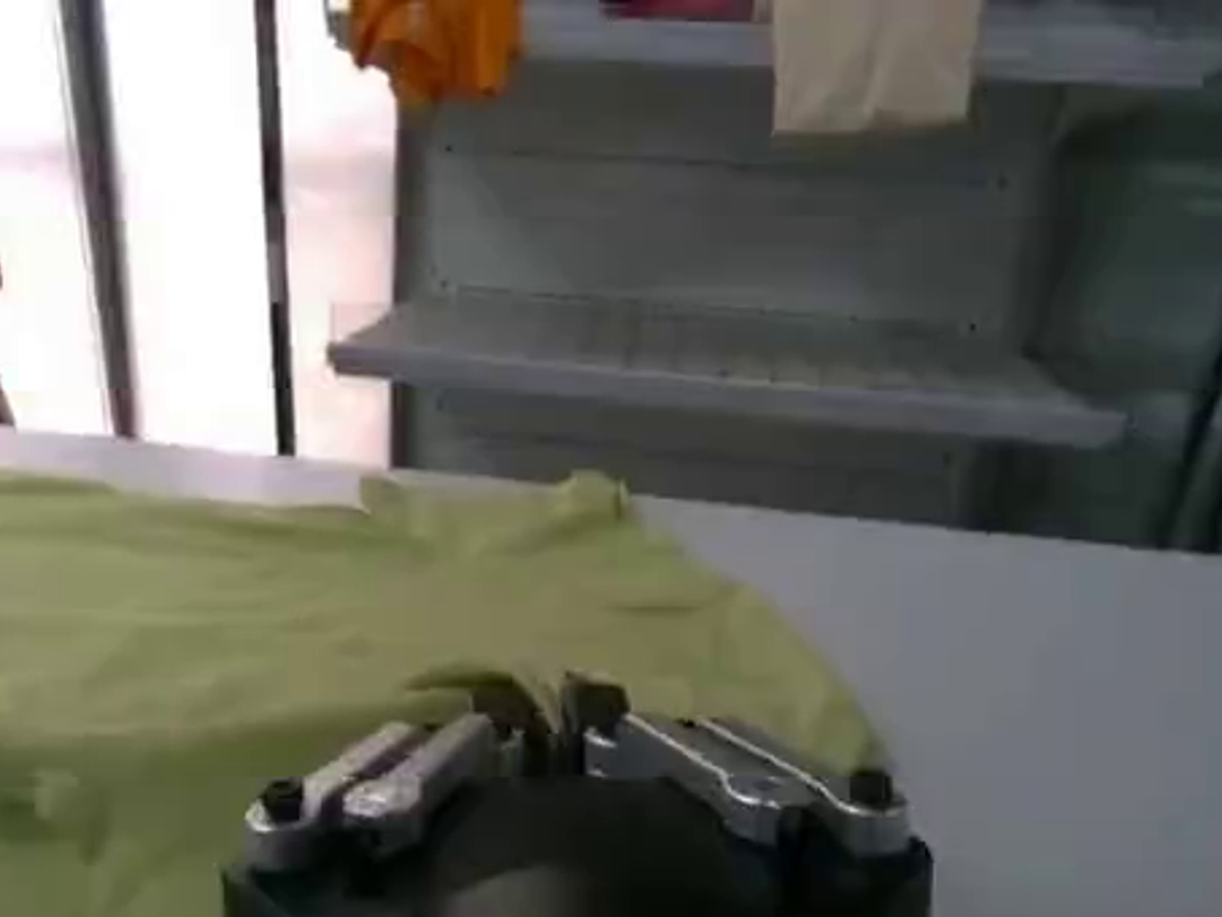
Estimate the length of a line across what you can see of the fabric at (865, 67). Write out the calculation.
Physical size ≈ 18.9 cm
Edges: (775, 67), (972, 67)
Size in the image = 972 − 775 = 197 px
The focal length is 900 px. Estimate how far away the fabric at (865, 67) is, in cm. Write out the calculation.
Distance from the camera = focal length × physical size ÷ size in the image = 900 × 18.9 ÷ 197 = 86.3 cm
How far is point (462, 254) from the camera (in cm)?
138.3
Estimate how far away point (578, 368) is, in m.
1.04
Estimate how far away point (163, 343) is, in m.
1.80
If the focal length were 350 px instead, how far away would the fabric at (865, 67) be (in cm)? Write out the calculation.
Distance from the camera = focal length × physical size ÷ size in the image = 350 × 18.9 ÷ 197 = 33.6 cm
